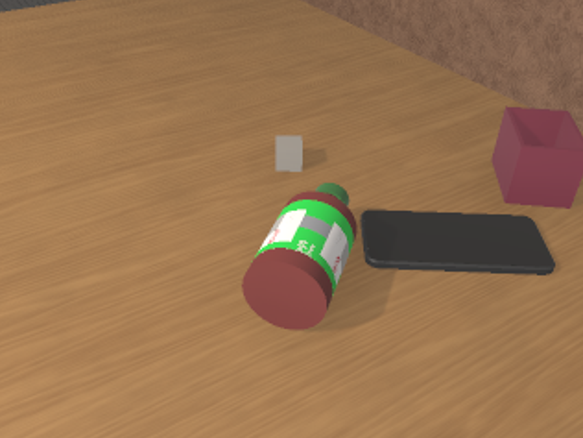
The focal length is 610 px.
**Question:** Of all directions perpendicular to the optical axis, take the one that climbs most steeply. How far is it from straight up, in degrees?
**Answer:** 36

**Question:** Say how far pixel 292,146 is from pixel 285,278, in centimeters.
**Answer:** 21

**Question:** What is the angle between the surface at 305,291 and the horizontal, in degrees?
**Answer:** 90

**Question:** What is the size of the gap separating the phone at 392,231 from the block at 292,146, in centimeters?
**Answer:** 9

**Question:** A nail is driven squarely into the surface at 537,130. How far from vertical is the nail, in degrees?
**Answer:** 90

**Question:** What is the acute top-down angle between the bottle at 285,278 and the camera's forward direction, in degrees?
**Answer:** 17

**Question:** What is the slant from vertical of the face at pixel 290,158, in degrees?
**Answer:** 3

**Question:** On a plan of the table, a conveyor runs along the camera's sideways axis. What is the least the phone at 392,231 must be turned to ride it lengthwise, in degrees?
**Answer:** 1

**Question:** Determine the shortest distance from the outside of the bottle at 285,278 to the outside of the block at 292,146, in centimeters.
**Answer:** 9

